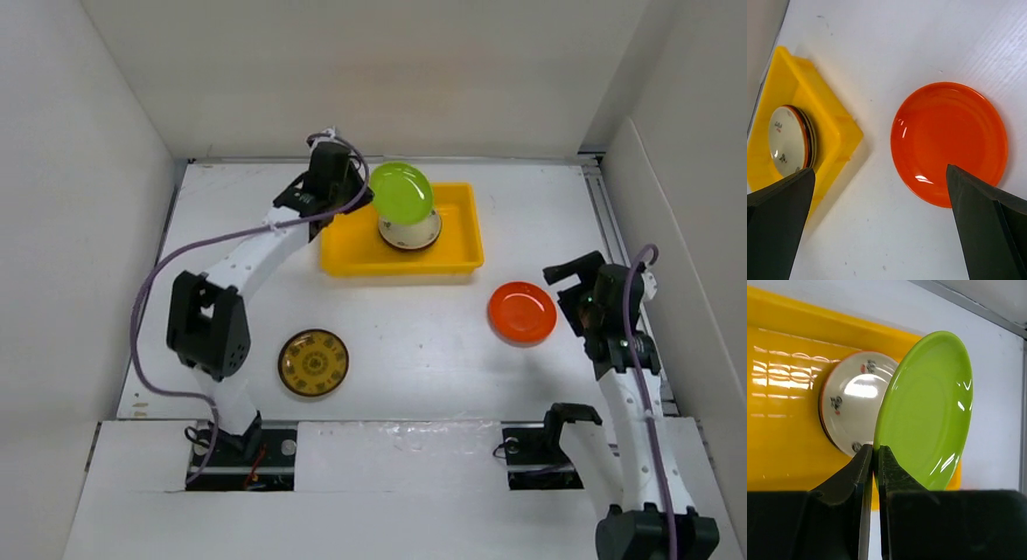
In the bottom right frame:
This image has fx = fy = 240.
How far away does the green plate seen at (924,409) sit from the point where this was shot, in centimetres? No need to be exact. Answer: about 18 cm
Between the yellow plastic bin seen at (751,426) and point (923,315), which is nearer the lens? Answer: the yellow plastic bin seen at (751,426)
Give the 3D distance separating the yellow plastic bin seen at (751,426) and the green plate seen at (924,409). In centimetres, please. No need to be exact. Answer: about 21 cm
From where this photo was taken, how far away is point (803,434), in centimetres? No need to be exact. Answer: about 30 cm
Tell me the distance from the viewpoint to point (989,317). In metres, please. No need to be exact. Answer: about 0.54 m
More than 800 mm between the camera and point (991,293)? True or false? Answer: false
